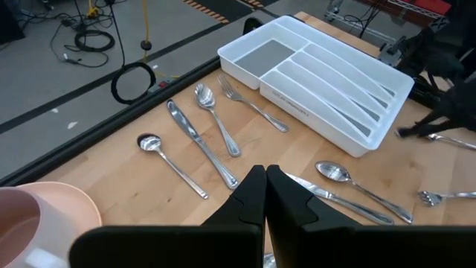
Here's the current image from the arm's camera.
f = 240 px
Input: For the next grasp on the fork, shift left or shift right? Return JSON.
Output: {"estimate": "right"}
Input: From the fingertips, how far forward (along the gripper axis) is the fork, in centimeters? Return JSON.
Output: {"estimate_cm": 37.5}
